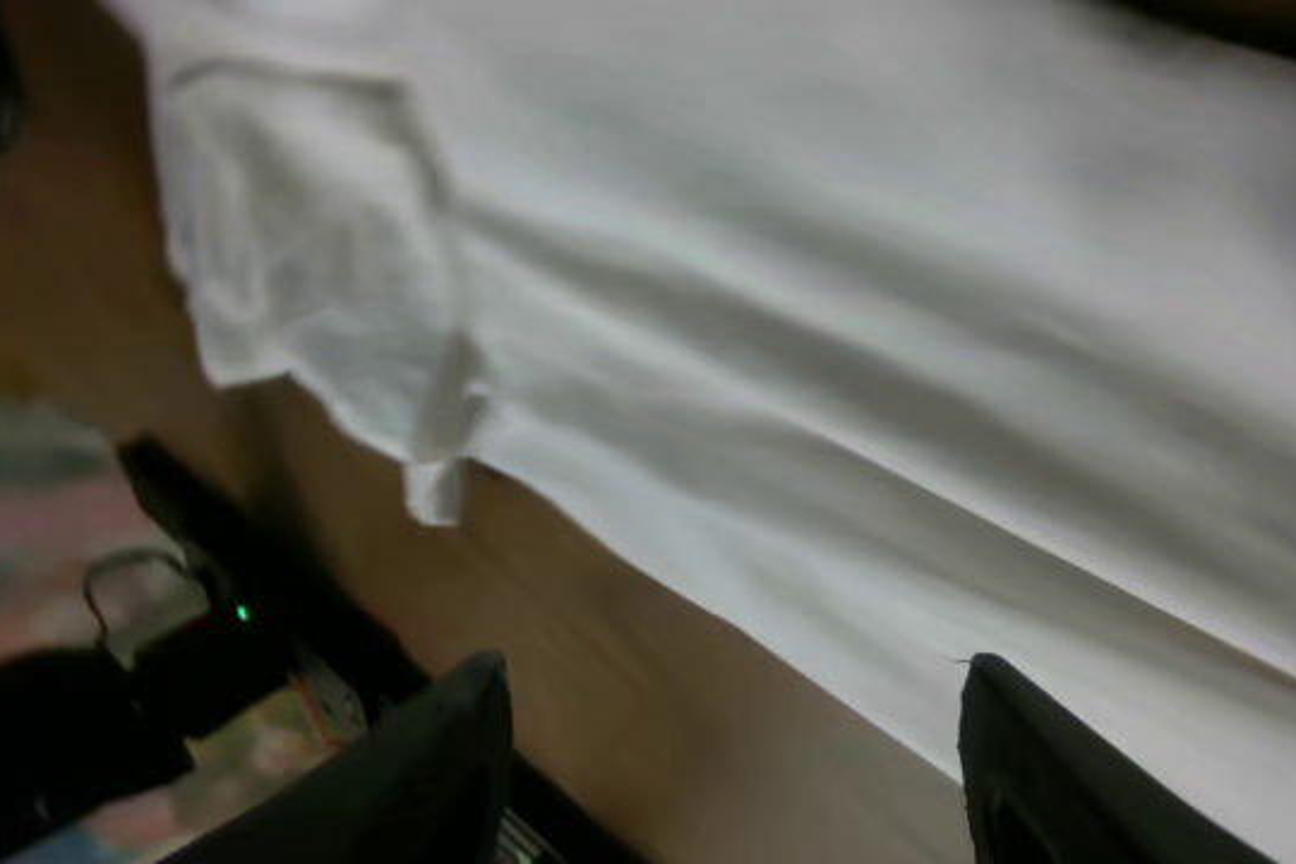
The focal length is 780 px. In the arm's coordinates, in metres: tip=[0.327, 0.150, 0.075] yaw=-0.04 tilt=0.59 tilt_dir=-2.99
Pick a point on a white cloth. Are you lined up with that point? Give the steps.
White cloth: pixel (961, 308)
Where the gripper would land: (954, 444)
Offset right in the image ≈ -0.003 m
Offset up in the image ≈ 0.027 m
Image right, in the arm's axes = (cos(yaw), sin(yaw)) = (cos(-0.04), sin(-0.04)) = (0.999, -0.040)
Image up, in the arm's axes = (-sin(yaw), cos(yaw)) = (0.040, 0.999)
Move = offset right × image right + offset up × image up = -0.003 × (0.999, -0.040) + 0.027 × (0.040, 0.999) = (-0.002, 0.027) m
Target = tip + move = (0.327, 0.150) + (-0.002, 0.027) = (0.325, 0.177) m
Length of the move = √((-0.002)² + 0.027²) = 0.027 m
Lined up (within 0.02 m)? 0.027 ≥ 0.02, so no
